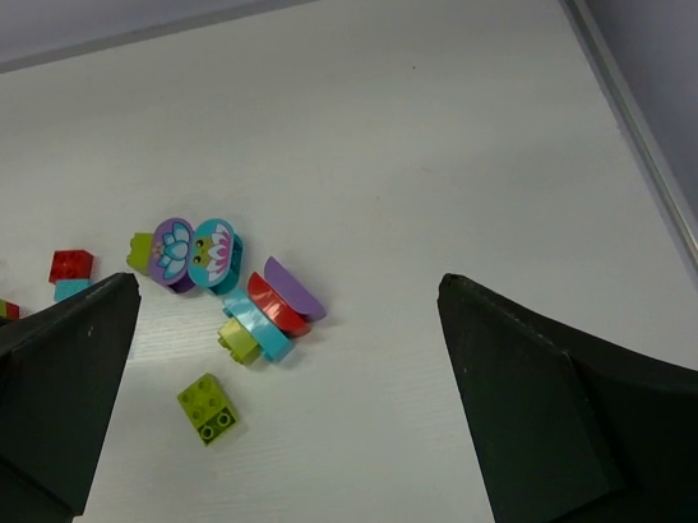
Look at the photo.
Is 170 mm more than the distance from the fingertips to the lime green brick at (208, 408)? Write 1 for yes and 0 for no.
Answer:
0
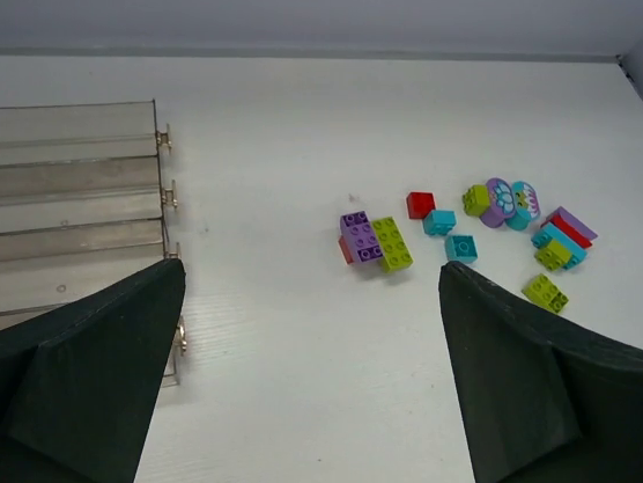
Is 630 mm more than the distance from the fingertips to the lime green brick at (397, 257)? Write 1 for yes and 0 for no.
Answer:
1
